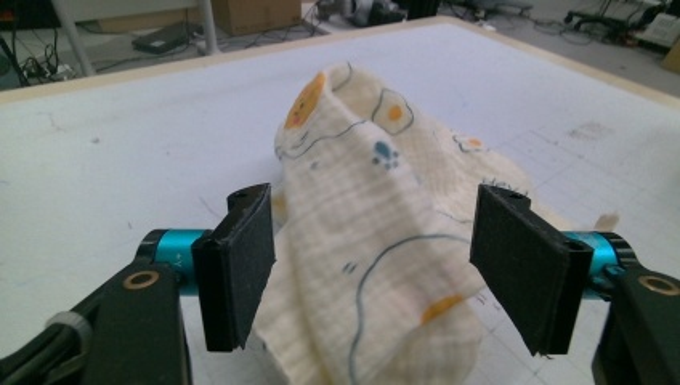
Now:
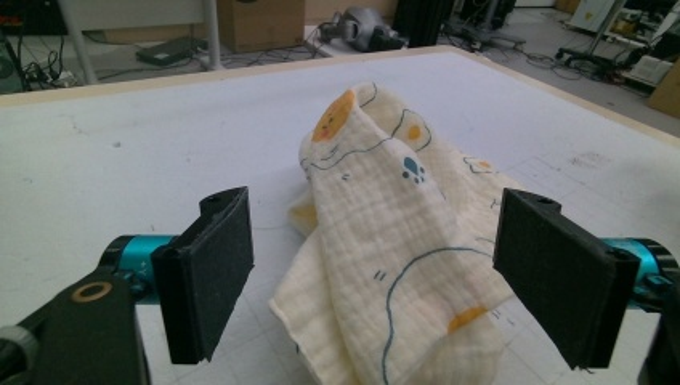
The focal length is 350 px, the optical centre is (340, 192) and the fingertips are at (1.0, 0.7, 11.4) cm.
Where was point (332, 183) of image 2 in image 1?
[301, 172]
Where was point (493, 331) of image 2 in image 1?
[471, 319]
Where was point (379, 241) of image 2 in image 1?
[348, 232]
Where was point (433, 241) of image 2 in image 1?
[406, 229]
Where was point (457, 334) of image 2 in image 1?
[432, 324]
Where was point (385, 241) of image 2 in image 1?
[355, 231]
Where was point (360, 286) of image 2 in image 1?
[328, 279]
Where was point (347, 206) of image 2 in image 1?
[315, 196]
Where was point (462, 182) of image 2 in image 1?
[450, 162]
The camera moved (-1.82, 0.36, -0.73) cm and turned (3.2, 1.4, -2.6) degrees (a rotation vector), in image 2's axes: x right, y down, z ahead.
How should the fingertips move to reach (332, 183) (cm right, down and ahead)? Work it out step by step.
Match in image 1: (301, 172)
Lens distortion: small
Corrected for the turn = (301, 172) rotated by (-3.2, -1.4, 2.6) degrees = (293, 190)
Disparity in x = 293 − 332 = -39 px
Pixels from centre = 293 − 340 = -47 px
Depth = (focal length × move right − pixels from centre × move ahead) ÷ disparity = (350 × (-1.82) − (-47) × (-0.73)) ÷ (-39) = (-637 − 34.31) ÷ (-39) = -671.31 ÷ (-39) = 17.2 cm
Right of the camera = (x − centre x) × depth ÷ focal length = (332 − 340) × 17.2 ÷ 350 = -0.4 cm
Down from the camera = (y − centre y) × depth ÷ focal length = (183 − 192) × 17.2 ÷ 350 = -0.4 cm
From the fingertips = (right, down, depth) − fingertips = (-0.4, -0.4, 17.2) − (1.0, 0.7, 11.4) = (-1.4, -1.1, 5.8) cm
Between the fingers? no
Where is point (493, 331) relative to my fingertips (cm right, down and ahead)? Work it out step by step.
Match in image 1: (471, 319)
Lens distortion: small
Corrected for the turn = (471, 319) rotated by (-3.2, -1.4, 2.6) degrees = (458, 346)
Disparity in x = 458 − 493 = -35 px
Pixels from centre = 458 − 340 = 118 px
Depth = (focal length × move right − pixels from centre × move ahead) ÷ disparity = (350 × (-1.82) − 118 × (-0.73)) ÷ (-35) = (-637 − (-86.14)) ÷ (-35) = -550.86 ÷ (-35) = 15.7 cm
Right of the camera = (x − centre x) × depth ÷ focal length = (493 − 340) × 15.7 ÷ 350 = 6.9 cm
Down from the camera = (y − centre y) × depth ÷ focal length = (331 − 192) × 15.7 ÷ 350 = 6.2 cm
From the fingertips = (right, down, depth) − fingertips = (6.9, 6.2, 15.7) − (1.0, 0.7, 11.4) = (5.9, 5.5, 4.3) cm
Between the fingers? no
